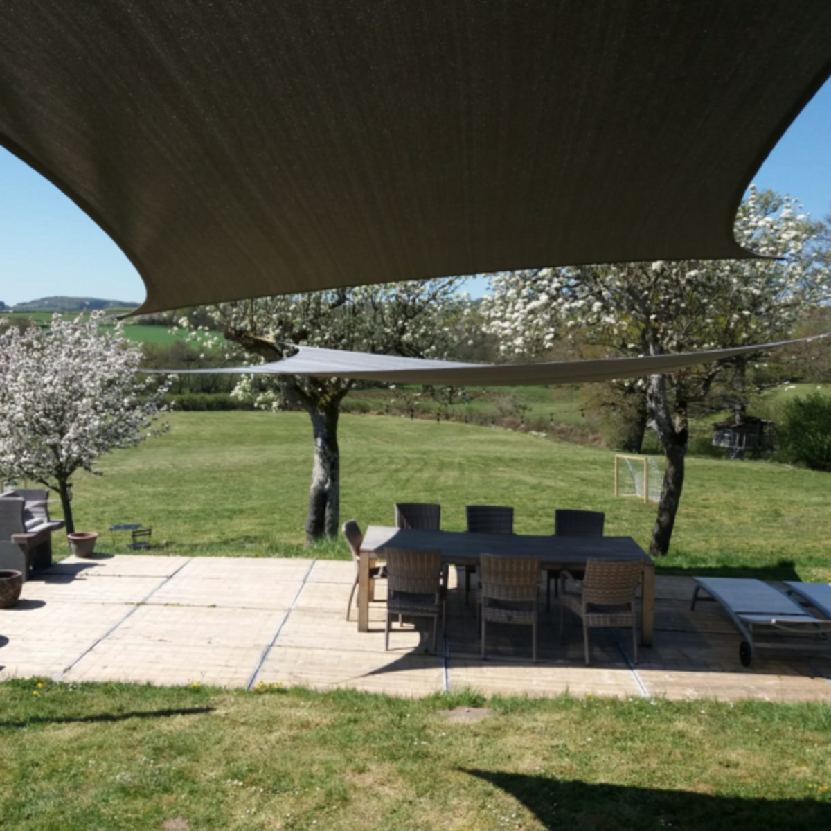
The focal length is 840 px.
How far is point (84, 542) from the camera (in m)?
8.67
